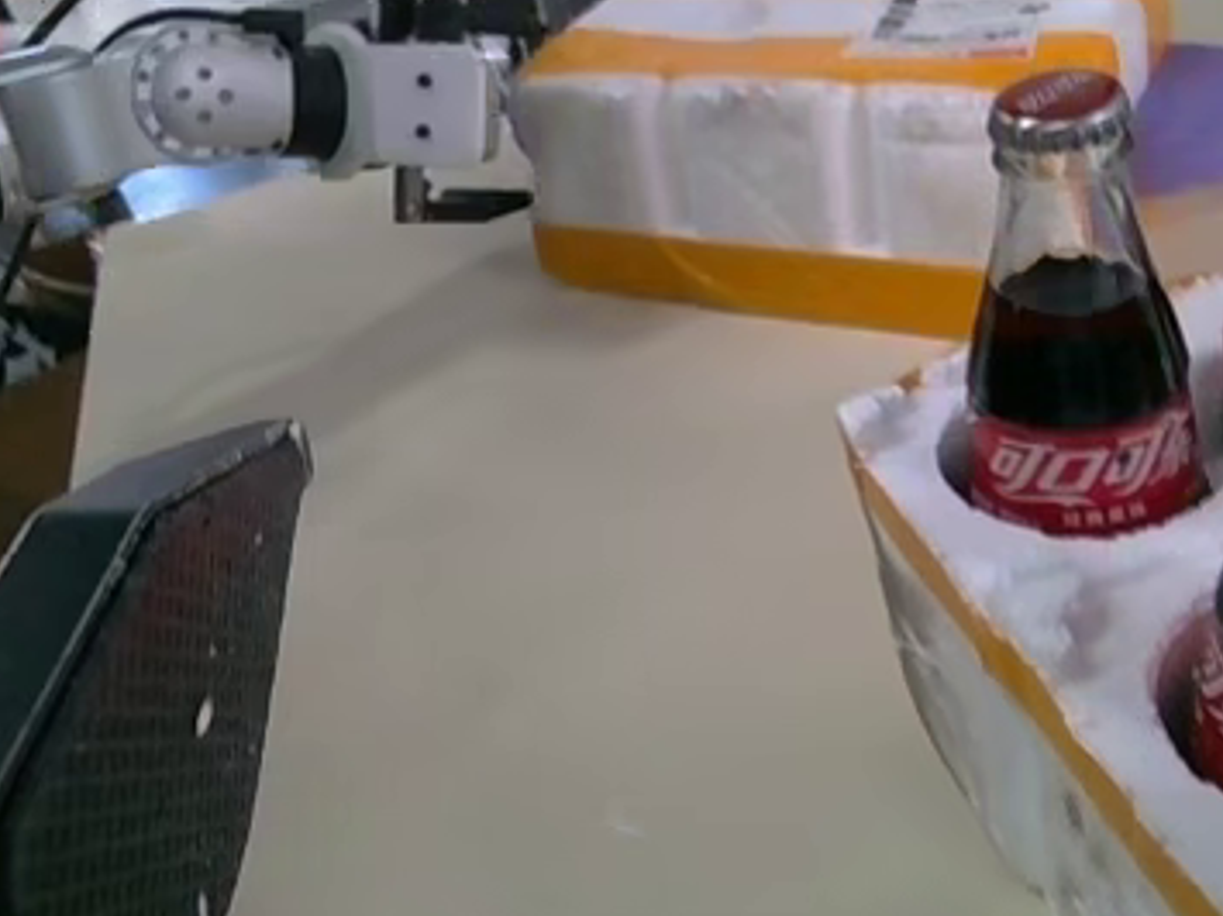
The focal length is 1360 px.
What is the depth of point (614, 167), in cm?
56.1
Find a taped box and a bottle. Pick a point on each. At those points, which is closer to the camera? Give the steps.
Taped box: at (752, 132), depth ≈ 52.2 cm
Bottle: at (1073, 442), depth ≈ 28.5 cm
Depths: 28.5 < 52.2
Closer to the camera: bottle
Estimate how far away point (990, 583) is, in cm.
27.8
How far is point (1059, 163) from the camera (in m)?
0.266
